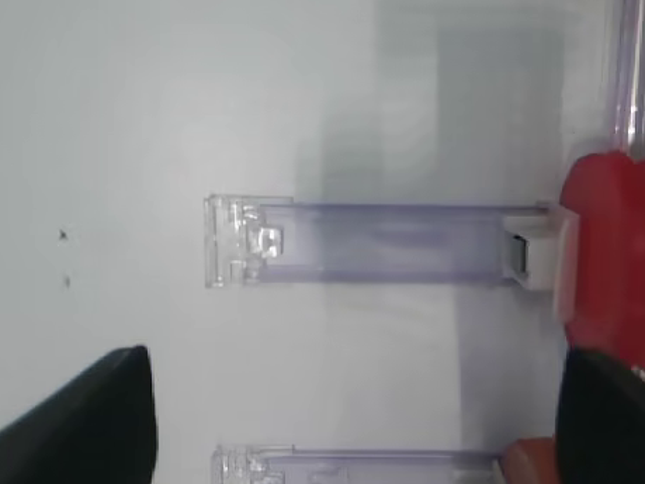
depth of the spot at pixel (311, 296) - 30.3 cm
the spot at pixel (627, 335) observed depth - 22.2 cm
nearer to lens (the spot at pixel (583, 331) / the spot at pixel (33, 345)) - the spot at pixel (583, 331)
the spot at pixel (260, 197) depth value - 29.4 cm
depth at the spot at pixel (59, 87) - 28.8 cm
